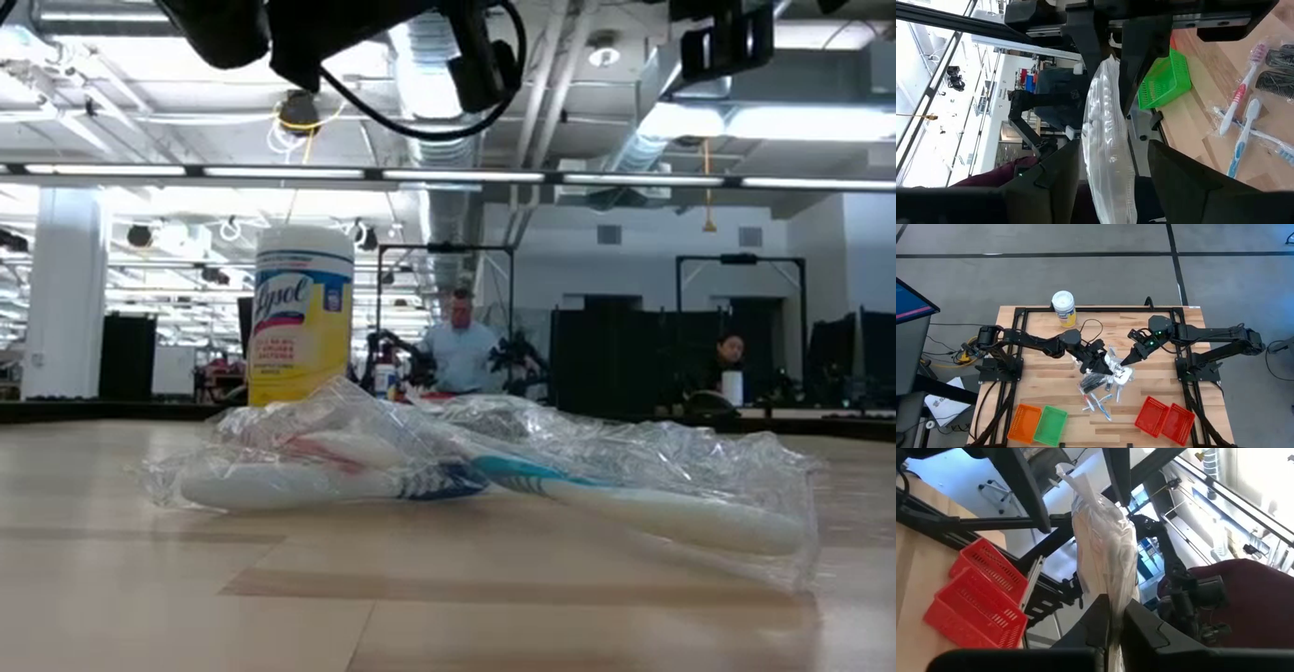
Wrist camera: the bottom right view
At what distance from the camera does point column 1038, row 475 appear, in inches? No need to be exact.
It's about 124 in away.
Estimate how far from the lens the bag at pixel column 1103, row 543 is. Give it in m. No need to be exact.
0.10 m, roughly.
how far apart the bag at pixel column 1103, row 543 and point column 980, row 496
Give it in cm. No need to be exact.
Straight line: 301 cm.
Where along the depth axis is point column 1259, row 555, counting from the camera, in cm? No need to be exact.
It's 339 cm away.
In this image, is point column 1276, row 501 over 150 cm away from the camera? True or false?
true
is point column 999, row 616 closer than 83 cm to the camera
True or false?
true
